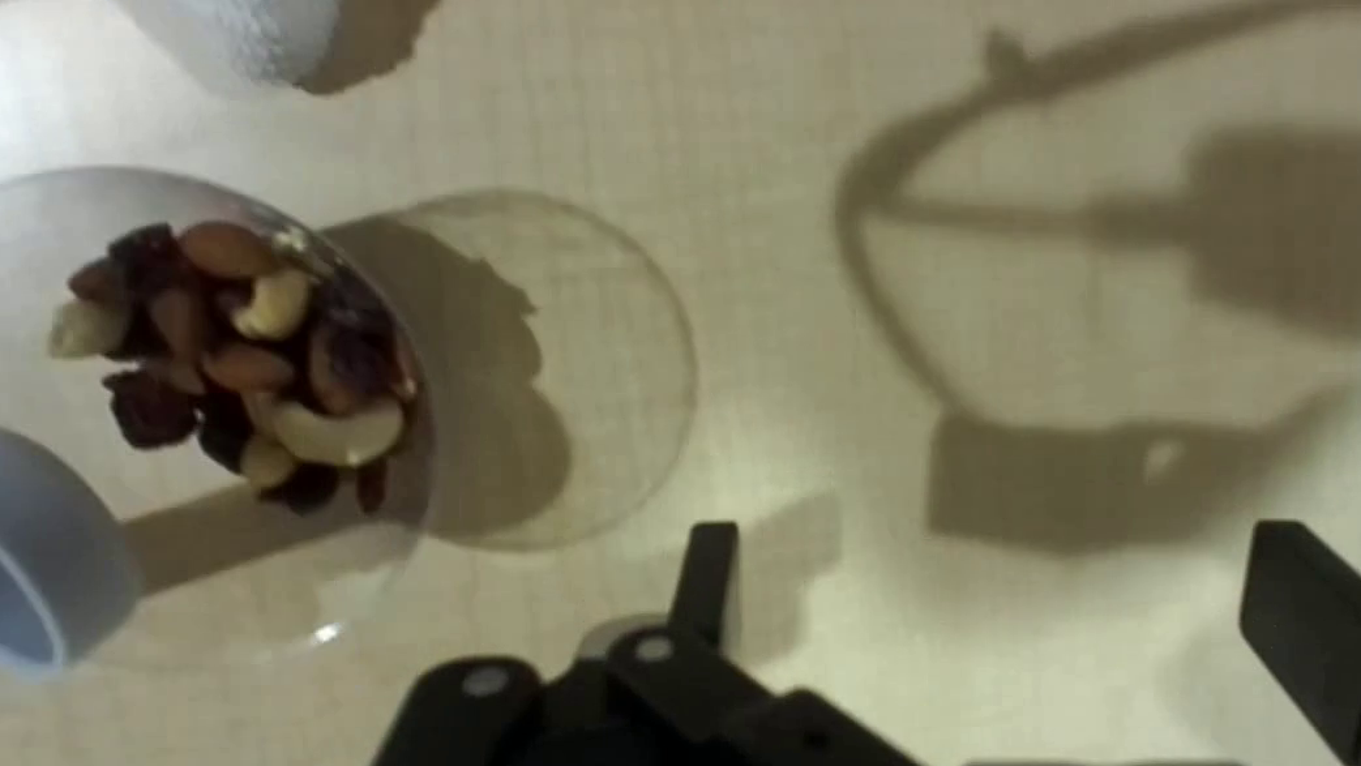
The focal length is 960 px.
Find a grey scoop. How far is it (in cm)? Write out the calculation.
Position in the image: (50, 559)
Endpoints: (59, 458), (59, 667)
Size in pixels = 667 - 458 = 209 px
True size ~ 3.1 cm
Distance = focal length * true size / size in pixels = 960 * 3.1 / 209 = 14.2 cm
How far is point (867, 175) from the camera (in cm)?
23.8
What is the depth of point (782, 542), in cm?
26.4
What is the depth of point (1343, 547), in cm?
29.8
